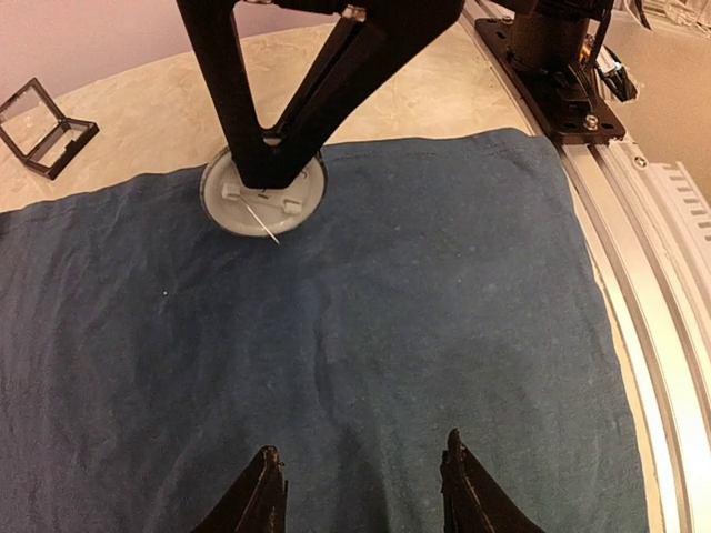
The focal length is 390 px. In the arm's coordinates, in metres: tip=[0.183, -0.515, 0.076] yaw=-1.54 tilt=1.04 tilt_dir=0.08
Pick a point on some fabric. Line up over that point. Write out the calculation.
Fabric: at (171, 344)
Where the gripper would land: (376, 473)
Error right in the image ≈ -0.103 m
Error up in the image ≈ 0.060 m
Image right, in the arm's axes = (cos(yaw), sin(yaw)) = (cos(-1.54), sin(-1.54)) = (0.031, -1.000)
Image up, in the arm's axes = (-sin(yaw), cos(yaw)) = (1.000, 0.031)
Move = error right · image right + error up · image up = -0.103 · (0.031, -1.000) + 0.060 · (1.000, 0.031) = (0.057, 0.105) m
Target = tip + move = (0.183, -0.515) + (0.057, 0.105) = (0.240, -0.410) m
Length of the move = √(0.057² + 0.105²) = 0.119 m
Lined up before the move (within 0.02 m)? 0.119 ≥ 0.02, so no
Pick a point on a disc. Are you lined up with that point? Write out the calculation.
Disc: at (236, 205)
Where the gripper would land: (376, 473)
Error right in the image ≈ -0.039 m
Error up in the image ≈ 0.077 m
Image right, in the arm's axes = (cos(yaw), sin(yaw)) = (cos(-1.54), sin(-1.54)) = (0.031, -1.000)
Image up, in the arm's axes = (-sin(yaw), cos(yaw)) = (1.000, 0.031)
Move = error right · image right + error up · image up = -0.039 · (0.031, -1.000) + 0.077 · (1.000, 0.031) = (0.076, 0.041) m
Target = tip + move = (0.183, -0.515) + (0.076, 0.041) = (0.259, -0.474) m
Length of the move = √(0.076² + 0.041²) = 0.086 m
Lined up (within 0.02 m)? 0.086 ≥ 0.02, so no
